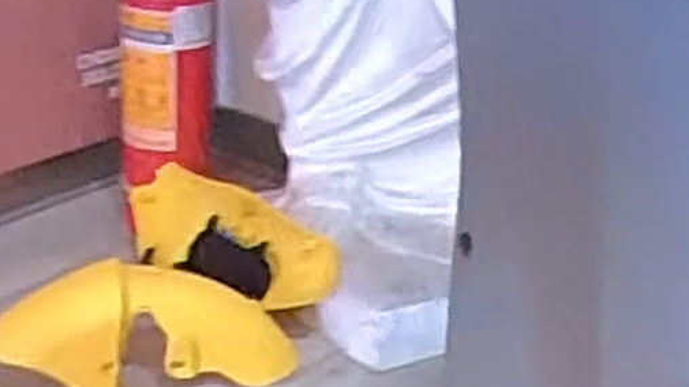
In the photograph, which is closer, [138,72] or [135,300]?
[135,300]

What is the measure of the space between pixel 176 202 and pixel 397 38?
38.6 cm

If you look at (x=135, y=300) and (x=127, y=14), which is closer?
(x=135, y=300)

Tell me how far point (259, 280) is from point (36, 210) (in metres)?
0.352

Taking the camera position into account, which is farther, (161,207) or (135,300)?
(161,207)

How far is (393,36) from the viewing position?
1447 millimetres

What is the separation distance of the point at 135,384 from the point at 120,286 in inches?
4.26

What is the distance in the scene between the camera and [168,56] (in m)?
1.416

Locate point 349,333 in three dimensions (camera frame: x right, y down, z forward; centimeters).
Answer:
(0.6, 16.5, 128.3)

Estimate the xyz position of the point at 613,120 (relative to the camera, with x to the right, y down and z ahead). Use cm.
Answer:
(11.8, -3.2, 48.2)

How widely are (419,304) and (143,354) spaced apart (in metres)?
0.321

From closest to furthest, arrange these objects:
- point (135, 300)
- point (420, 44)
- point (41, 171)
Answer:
1. point (135, 300)
2. point (420, 44)
3. point (41, 171)

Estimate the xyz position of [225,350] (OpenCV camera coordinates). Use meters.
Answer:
(-0.133, 0.177, 1.212)

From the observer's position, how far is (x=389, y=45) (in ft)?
4.773

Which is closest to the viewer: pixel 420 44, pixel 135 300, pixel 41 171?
pixel 135 300

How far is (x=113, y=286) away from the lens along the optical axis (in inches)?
45.78

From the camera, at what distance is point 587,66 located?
474 millimetres

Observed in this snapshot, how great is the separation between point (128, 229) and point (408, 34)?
0.485 m

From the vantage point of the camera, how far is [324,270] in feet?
4.217

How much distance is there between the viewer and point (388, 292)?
1283mm

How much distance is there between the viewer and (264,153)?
1778mm

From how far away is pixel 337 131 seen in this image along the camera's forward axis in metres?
1.428

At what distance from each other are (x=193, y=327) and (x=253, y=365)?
0.281 feet
